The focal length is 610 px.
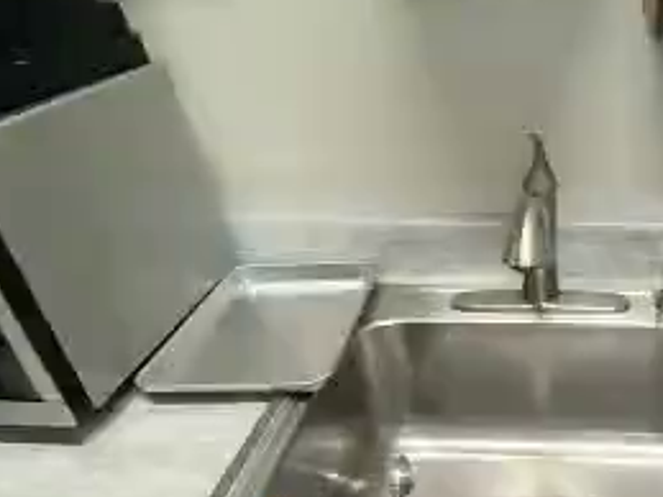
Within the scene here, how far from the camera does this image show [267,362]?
83.4 cm

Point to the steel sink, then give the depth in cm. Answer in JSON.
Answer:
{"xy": [528, 454], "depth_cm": 85.6}

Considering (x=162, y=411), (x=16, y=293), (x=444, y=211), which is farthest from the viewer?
(x=444, y=211)

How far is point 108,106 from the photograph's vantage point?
2.767 feet

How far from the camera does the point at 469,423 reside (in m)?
0.91

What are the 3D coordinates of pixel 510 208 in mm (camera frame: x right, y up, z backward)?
(267, 66, -934)

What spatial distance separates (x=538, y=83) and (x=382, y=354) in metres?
0.43

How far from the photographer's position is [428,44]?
0.88 m

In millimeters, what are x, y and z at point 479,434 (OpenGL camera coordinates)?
(215, -278, -894)

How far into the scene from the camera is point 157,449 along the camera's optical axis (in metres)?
0.73

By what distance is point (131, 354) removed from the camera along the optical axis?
2.738 feet

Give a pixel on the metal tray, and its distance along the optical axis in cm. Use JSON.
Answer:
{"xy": [264, 331], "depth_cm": 91.7}

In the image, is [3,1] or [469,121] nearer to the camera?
[3,1]

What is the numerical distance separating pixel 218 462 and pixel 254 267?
41.9 cm

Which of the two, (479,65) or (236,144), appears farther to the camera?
(236,144)

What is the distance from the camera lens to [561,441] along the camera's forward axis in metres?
0.85

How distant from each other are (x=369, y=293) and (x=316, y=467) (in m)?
0.31

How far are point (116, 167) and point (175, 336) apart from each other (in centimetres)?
21.6

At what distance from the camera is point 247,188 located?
1061mm
